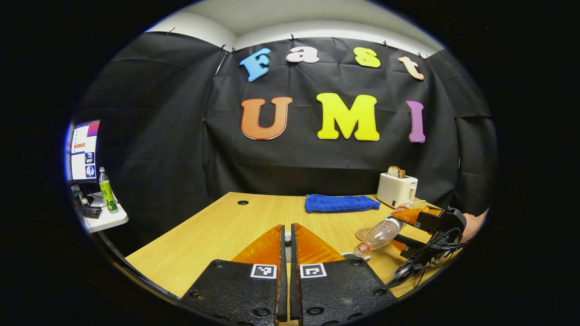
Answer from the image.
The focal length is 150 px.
What's the depth to the surface at (x=312, y=72)?
A) 71 cm B) 125 cm

A

Under 140 cm from the camera, the surface at (x=317, y=159)?
A) No B) Yes

B

Tell me the distance from the viewpoint to the surface at (x=178, y=145).
A) 63 cm B) 128 cm C) 15 cm D) 31 cm

A

What is the depth separation between the surface at (x=173, y=229) and the surface at (x=305, y=105), the farther of the two?
A) 82 cm B) 43 cm

B

